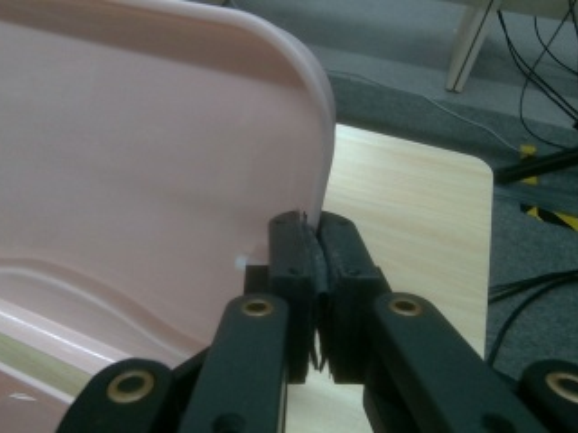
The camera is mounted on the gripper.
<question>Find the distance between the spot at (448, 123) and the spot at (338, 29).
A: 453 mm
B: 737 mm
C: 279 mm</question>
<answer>B</answer>
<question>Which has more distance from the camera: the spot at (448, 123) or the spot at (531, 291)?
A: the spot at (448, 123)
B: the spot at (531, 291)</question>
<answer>A</answer>
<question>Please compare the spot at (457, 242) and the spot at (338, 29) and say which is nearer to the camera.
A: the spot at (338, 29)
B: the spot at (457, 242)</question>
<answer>B</answer>
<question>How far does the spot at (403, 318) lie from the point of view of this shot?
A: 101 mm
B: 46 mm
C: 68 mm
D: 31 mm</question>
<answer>C</answer>
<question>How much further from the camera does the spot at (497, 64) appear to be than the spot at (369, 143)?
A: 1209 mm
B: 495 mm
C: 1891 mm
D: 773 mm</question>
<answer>A</answer>
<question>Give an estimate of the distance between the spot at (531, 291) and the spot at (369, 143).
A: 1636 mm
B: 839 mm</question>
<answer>B</answer>
